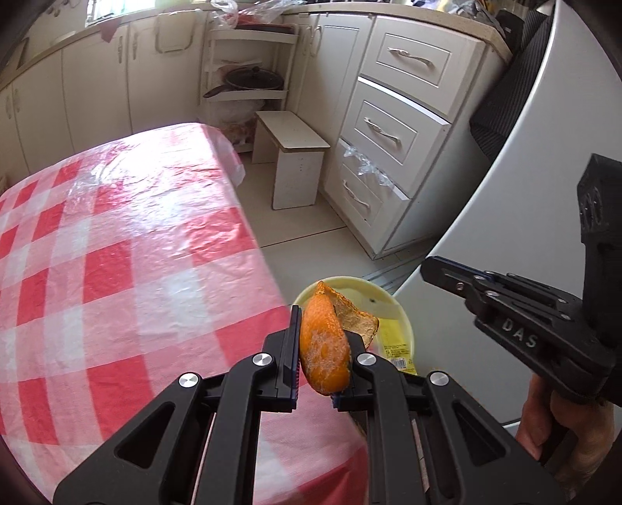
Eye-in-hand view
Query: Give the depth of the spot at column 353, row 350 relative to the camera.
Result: Its depth is about 8.6 centimeters.
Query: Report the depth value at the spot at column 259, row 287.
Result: It's roughly 17.2 centimeters from the lens.
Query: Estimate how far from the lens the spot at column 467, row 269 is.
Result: The camera is 13.2 centimeters from the spot at column 467, row 269.
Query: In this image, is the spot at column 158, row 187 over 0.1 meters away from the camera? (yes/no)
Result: Yes.
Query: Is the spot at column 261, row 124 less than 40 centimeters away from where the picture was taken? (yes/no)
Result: No.
